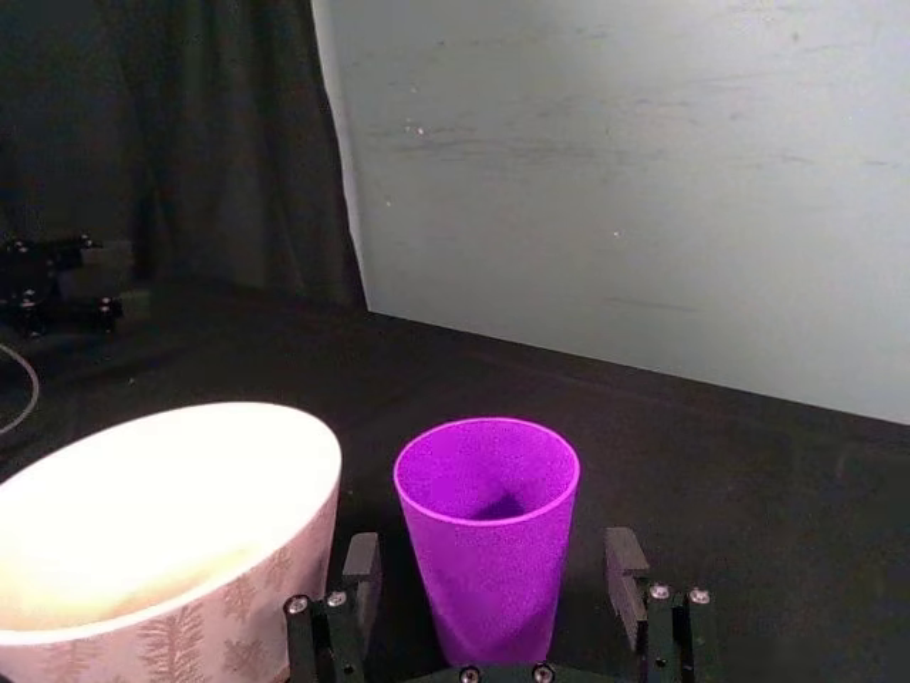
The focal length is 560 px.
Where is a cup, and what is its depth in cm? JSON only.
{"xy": [488, 484], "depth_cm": 23.1}
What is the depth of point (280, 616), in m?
0.18
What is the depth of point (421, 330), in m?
0.54
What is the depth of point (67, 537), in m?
0.23
